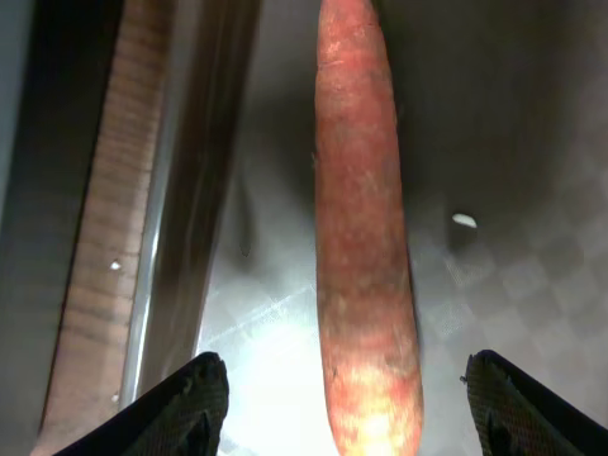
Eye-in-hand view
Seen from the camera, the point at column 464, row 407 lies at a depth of 5.2 inches.
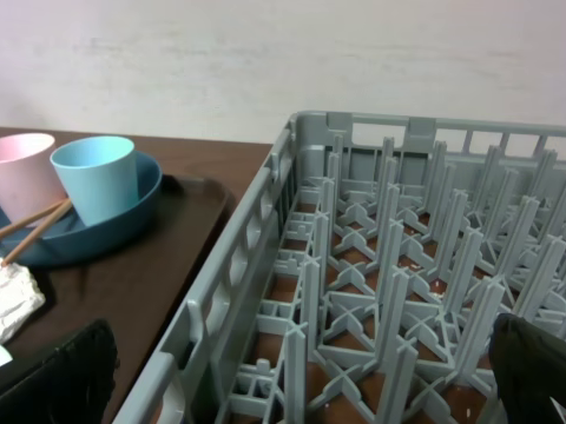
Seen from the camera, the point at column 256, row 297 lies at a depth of 11.5 inches.
